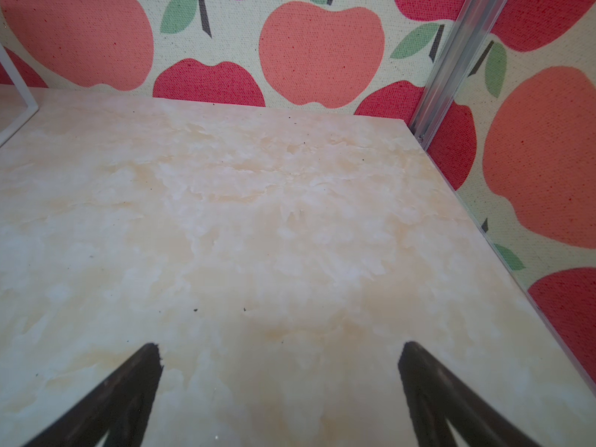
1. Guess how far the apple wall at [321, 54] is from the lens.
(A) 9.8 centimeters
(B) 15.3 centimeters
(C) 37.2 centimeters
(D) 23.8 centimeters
C
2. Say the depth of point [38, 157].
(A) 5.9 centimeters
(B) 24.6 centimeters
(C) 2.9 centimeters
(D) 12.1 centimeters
B
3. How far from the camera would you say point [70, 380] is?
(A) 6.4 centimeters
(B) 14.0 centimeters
B
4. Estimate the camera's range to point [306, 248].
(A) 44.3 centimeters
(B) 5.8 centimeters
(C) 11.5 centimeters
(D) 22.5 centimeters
D
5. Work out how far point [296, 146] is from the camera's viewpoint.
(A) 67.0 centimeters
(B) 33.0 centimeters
B
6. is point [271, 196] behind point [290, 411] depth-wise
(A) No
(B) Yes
B
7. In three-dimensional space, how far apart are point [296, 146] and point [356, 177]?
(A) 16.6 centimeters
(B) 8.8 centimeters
B
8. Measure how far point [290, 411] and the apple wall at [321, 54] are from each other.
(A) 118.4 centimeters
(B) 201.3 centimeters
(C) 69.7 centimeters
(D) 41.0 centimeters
D
